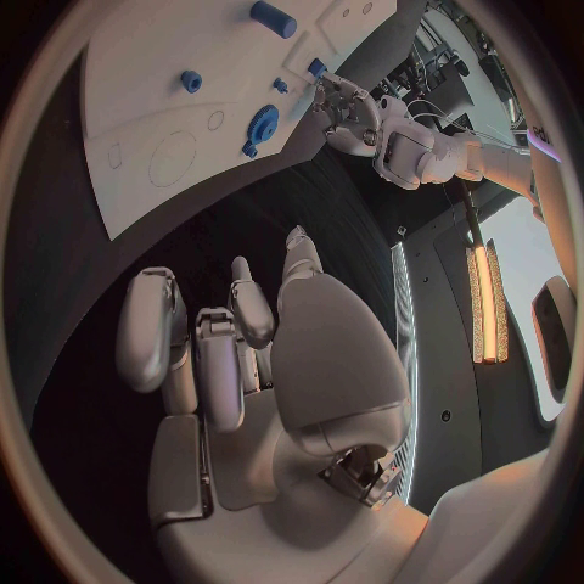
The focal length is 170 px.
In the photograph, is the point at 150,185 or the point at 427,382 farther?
the point at 427,382

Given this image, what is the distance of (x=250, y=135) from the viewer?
21.0 cm

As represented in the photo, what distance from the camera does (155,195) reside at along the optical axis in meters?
0.148

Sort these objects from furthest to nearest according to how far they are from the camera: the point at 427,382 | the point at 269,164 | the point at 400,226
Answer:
the point at 400,226 > the point at 427,382 > the point at 269,164

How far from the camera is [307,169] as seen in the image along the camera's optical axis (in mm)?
1442

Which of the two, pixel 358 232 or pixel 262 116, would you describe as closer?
pixel 262 116

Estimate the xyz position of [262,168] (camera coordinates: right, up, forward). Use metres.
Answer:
(-0.068, 0.264, 0.391)

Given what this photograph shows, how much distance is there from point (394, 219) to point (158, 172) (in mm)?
3060

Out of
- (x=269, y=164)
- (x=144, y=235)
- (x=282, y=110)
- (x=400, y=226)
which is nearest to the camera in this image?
(x=144, y=235)

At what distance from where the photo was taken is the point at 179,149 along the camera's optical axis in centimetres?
13.2

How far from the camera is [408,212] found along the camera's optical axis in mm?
2152

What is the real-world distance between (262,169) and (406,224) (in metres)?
2.868

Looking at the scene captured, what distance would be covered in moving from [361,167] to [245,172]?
8.526 feet

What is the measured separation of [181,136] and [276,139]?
244 mm

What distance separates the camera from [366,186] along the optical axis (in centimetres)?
227.8

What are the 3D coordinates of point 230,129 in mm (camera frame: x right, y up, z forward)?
(-78, 177, 175)

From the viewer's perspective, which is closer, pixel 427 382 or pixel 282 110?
pixel 282 110

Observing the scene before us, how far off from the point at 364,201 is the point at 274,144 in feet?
8.694

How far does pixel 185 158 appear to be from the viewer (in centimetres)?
15.2

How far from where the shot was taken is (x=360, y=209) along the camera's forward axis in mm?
2166

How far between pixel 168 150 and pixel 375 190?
9.473ft

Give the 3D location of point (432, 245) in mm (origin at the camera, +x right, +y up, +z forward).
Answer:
(2031, 520, 1737)

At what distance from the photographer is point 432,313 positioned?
1.297 metres
